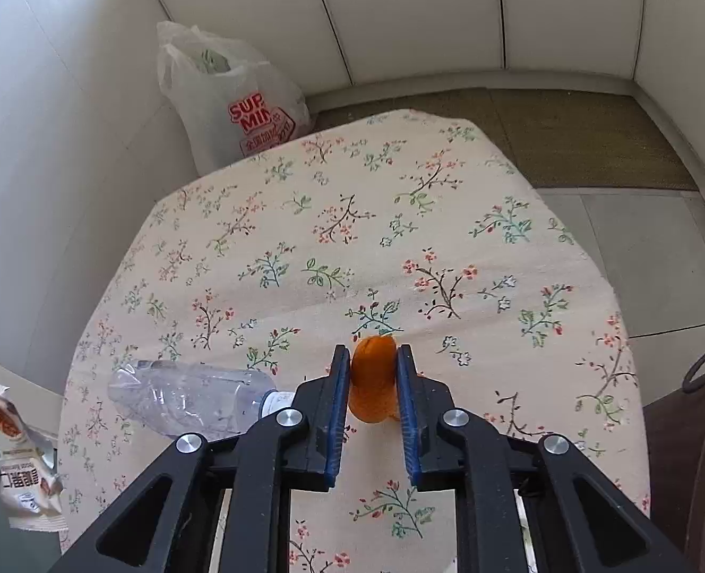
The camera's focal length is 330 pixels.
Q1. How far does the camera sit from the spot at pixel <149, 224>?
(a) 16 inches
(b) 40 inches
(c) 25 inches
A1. a

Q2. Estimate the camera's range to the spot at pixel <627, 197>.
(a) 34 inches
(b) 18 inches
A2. b

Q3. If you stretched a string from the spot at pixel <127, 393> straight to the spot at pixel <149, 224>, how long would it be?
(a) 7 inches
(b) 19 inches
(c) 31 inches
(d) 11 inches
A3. d

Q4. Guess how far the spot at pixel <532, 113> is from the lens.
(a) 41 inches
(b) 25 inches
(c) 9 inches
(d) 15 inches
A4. b

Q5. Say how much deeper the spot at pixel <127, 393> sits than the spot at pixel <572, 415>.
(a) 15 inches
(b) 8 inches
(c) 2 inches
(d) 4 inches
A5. c

